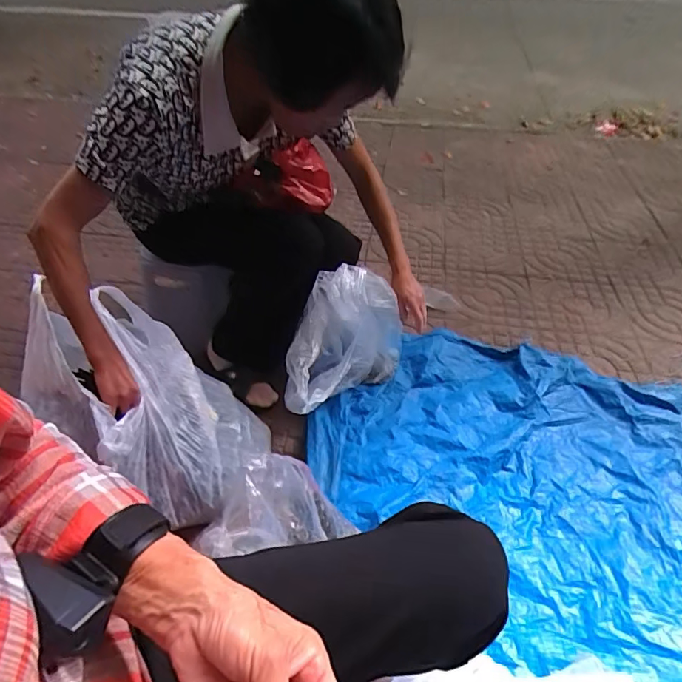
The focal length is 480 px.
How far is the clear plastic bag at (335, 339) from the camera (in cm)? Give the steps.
Edges: (363, 266), (304, 415)
Real span ≈ 32.9 cm
Span in pixels = √((363 - 304)² + (415 - 266)²) = 160 px
Distance = focal length × real span / span in pixels = 480 × 32.9 / 160 = 98.7 cm
